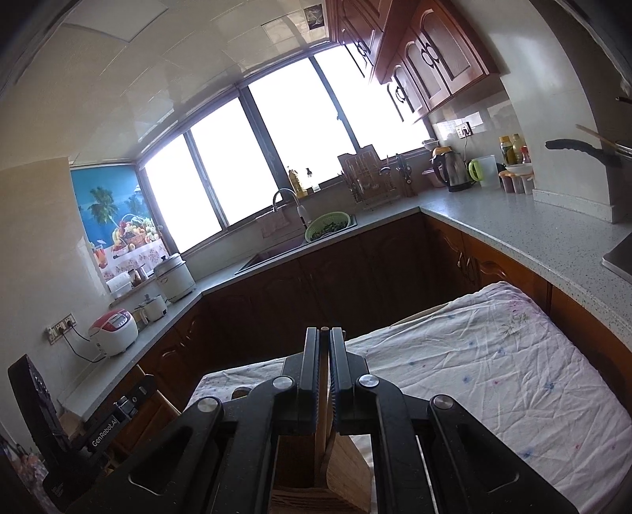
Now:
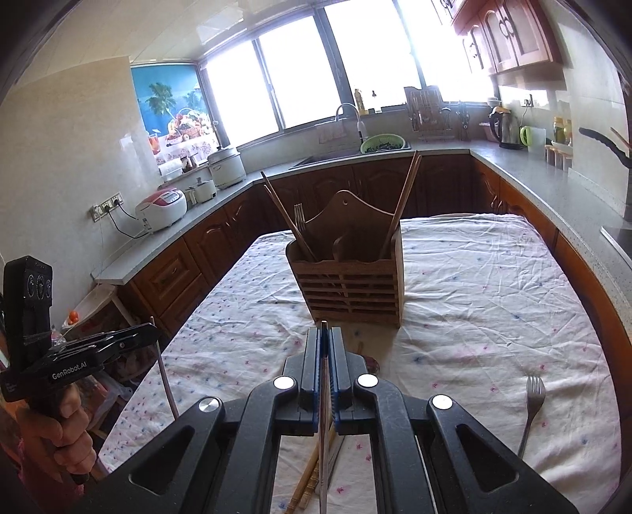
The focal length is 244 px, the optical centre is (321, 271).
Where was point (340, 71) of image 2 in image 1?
[272, 154]
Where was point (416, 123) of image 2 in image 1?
[357, 192]
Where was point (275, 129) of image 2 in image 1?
[218, 228]
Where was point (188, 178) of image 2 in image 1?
[138, 294]
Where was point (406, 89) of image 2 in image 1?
[340, 158]
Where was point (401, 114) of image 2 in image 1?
[340, 187]
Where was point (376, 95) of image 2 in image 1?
[311, 172]
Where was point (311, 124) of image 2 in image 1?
[251, 218]
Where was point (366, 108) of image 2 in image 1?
[304, 188]
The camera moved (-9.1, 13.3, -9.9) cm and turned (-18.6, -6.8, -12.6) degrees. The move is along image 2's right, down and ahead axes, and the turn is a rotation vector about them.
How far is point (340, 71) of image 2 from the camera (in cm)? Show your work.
In image 1: (272, 154)
Lens distortion: too large to triangulate
Depth ≈ 154.7 cm
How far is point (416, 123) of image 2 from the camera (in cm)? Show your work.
In image 1: (357, 192)
Lens distortion: too large to triangulate
Depth ≈ 136.8 cm
